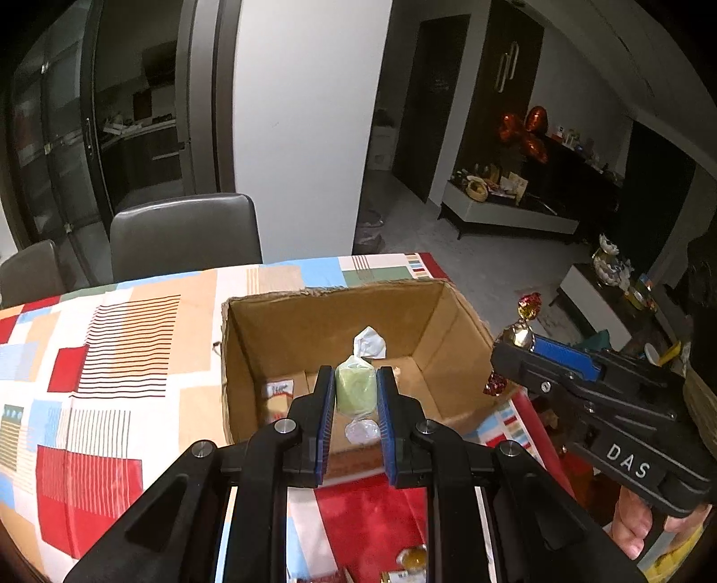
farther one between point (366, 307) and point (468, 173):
point (468, 173)
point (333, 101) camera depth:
0.9m
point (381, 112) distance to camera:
2.8m
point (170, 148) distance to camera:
2.2m
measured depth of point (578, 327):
1.6m
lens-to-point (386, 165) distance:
3.2m
